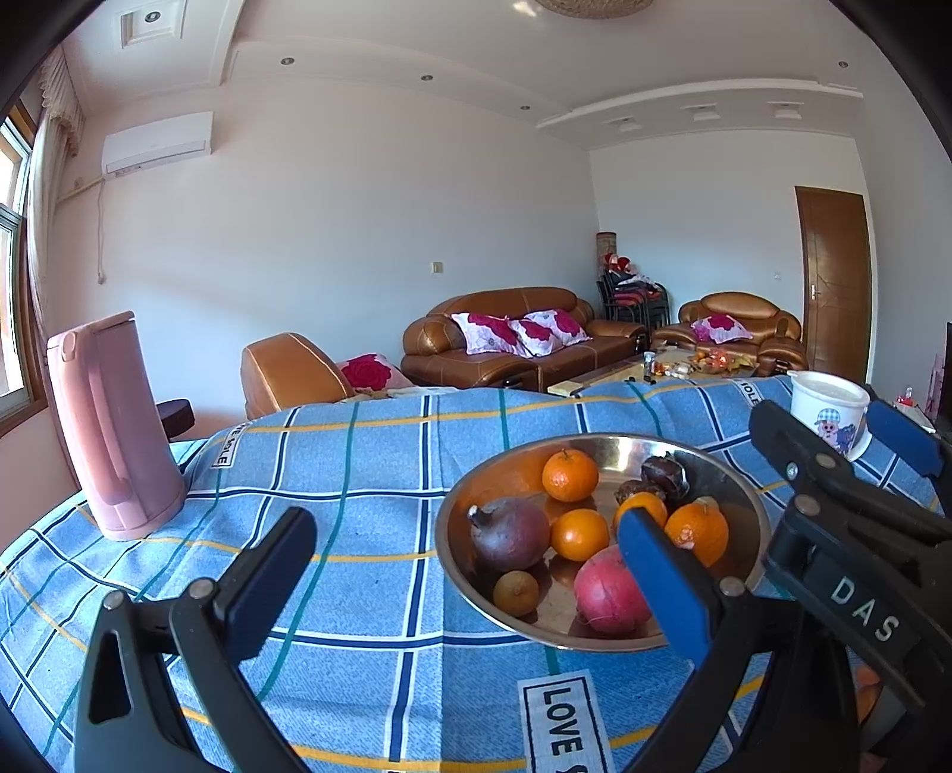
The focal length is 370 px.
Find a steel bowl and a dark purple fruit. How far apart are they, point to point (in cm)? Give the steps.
Steel bowl: at (453, 536), depth ≈ 22.9 cm
Dark purple fruit: at (510, 534), depth ≈ 21.2 cm
Offset across the image ≈ 3.6 cm
Depth offset = 22.9 - 21.2 = 1.7 cm
Total distance = √(offset across the image² + depth offset²) = √(3.6² + 1.7²) = 4.0 cm
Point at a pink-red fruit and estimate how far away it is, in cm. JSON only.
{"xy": [610, 588], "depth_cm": 15.3}
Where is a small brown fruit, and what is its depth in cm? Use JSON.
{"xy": [516, 593], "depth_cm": 18.6}
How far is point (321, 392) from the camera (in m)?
1.178
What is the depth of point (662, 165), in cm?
314.1
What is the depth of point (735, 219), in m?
2.717
